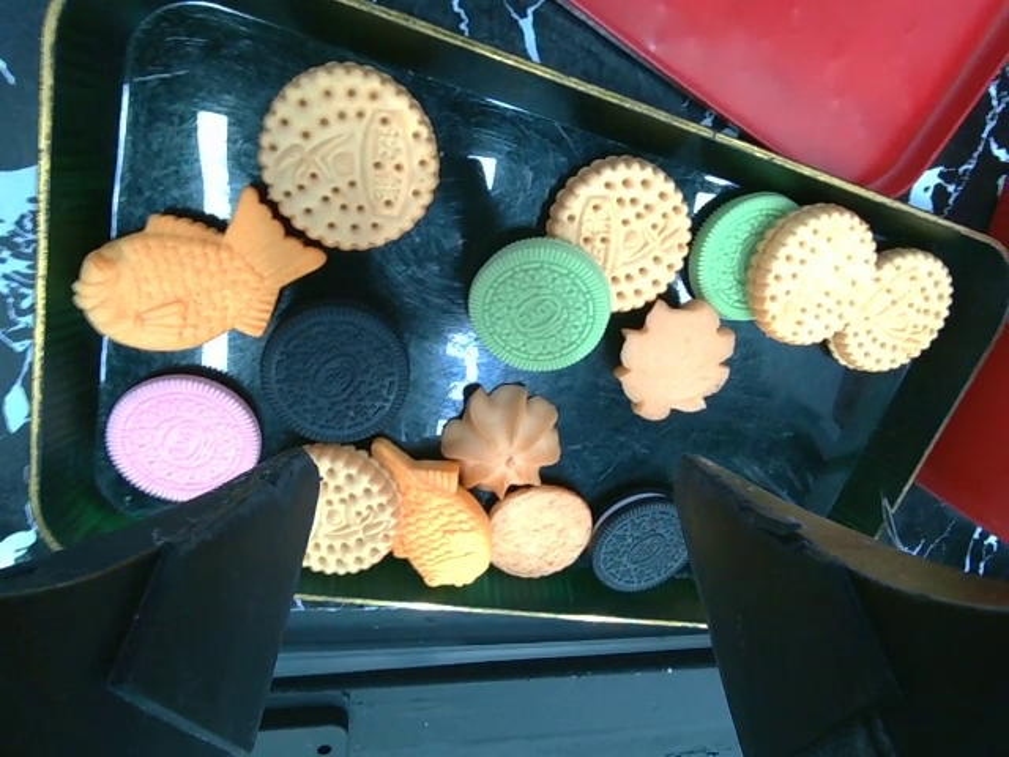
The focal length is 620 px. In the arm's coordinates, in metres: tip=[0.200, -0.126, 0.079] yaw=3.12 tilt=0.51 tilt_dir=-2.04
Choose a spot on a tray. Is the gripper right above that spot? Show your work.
Tray: at (160, 90)
Where the gripper would land: (454, 363)
Error right in the picture ~ -0.077 m
Error up in the picture ~ 0.083 m
Picture right, in the arm's axes = (cos(yaw), sin(yaw)) = (cos(3.12), sin(3.12)) = (-1.000, 0.022)
Picture up, in the arm's axes = (-sin(yaw), cos(yaw)) = (-0.022, -1.000)
Move = error right * picture right + error up * picture up = -0.077 * (-1.000, 0.022) + 0.083 * (-0.022, -1.000) = (0.075, -0.085) m
Goal = tip + move = (0.200, -0.126) + (0.075, -0.085) = (0.275, -0.211) m
Length of the move = sqrt(0.075**2 + (-0.085)**2) = 0.113 m
Lined up (within 0.02 m)? 0.113 >= 0.02, so no
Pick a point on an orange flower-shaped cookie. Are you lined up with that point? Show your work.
Orange flower-shaped cookie: at (670, 358)
Where the gripper would land: (454, 363)
Error right in the picture ~ 0.072 m
Error up in the picture ~ 0.003 m
Picture right, in the arm's axes = (cos(yaw), sin(yaw)) = (cos(3.12), sin(3.12)) = (-1.000, 0.022)
Picture up, in the arm's axes = (-sin(yaw), cos(yaw)) = (-0.022, -1.000)
Move = error right * picture right + error up * picture up = 0.072 * (-1.000, 0.022) + 0.003 * (-0.022, -1.000) = (-0.072, -0.001) m
Goal = tip + move = (0.200, -0.126) + (-0.072, -0.001) = (0.128, -0.127) m
Length of the move = sqrt((-0.072)**2 + (-0.001)**2) = 0.072 m
Lined up (within 0.02 m)? 0.072 >= 0.02, so no
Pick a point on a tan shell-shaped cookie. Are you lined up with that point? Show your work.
Tan shell-shaped cookie: at (902, 316)
Where the gripper would land: (454, 363)
Error right in the picture ~ 0.167 m
Error up in the picture ~ 0.012 m
Picture right, in the arm's axes = (cos(yaw), sin(yaw)) = (cos(3.12), sin(3.12)) = (-1.000, 0.022)
Picture up, in the arm's axes = (-sin(yaw), cos(yaw)) = (-0.022, -1.000)
Move = error right * picture right + error up * picture up = 0.167 * (-1.000, 0.022) + 0.012 * (-0.022, -1.000) = (-0.167, -0.008) m
Goal = tip + move = (0.200, -0.126) + (-0.167, -0.008) = (0.033, -0.134) m
Length of the move = sqrt((-0.167)**2 + (-0.008)**2) = 0.167 m
Lined up (within 0.02 m)? 0.167 >= 0.02, so no
